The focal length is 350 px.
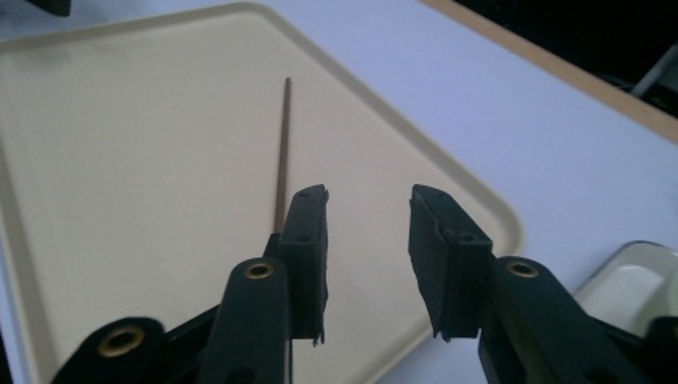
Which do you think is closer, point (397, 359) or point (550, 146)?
point (397, 359)

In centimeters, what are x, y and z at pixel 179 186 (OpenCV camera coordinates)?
(-10.6, -0.4, 23.1)

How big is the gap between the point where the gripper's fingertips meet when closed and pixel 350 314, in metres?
0.098

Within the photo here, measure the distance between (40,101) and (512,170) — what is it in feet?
1.227

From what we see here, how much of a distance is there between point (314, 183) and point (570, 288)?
0.587ft

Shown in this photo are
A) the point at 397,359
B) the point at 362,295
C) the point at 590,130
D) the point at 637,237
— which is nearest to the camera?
the point at 397,359

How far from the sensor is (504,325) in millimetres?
63

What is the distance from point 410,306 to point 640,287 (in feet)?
0.519

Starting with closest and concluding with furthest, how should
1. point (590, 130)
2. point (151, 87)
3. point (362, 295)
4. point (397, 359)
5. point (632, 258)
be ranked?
point (397, 359), point (362, 295), point (632, 258), point (151, 87), point (590, 130)

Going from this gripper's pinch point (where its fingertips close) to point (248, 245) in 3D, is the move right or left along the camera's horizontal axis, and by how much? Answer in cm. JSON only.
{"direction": "left", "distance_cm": 6.3}

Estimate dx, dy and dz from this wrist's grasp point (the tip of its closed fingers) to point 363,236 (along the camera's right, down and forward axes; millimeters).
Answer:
(7, 22, 109)

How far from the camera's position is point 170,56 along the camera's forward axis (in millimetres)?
328

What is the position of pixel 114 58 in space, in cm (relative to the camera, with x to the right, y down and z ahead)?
(-20.5, -12.2, 31.5)

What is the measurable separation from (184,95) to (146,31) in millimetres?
112

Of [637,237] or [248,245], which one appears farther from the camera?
[637,237]

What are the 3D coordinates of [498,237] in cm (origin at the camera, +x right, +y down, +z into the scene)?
(10.7, 3.1, 23.1)

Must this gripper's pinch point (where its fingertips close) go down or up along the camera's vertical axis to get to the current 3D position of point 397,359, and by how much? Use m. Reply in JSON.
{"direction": "down", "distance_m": 0.075}

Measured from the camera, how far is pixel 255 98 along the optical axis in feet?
0.972

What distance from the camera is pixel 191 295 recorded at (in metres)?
0.187

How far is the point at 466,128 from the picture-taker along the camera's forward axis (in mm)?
308

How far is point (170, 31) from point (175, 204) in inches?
8.93

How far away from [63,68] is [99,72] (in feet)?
0.092

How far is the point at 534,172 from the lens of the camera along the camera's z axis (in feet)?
0.930

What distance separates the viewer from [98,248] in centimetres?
19.8

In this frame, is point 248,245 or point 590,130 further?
point 590,130

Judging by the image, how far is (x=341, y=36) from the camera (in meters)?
0.388

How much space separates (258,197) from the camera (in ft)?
0.762
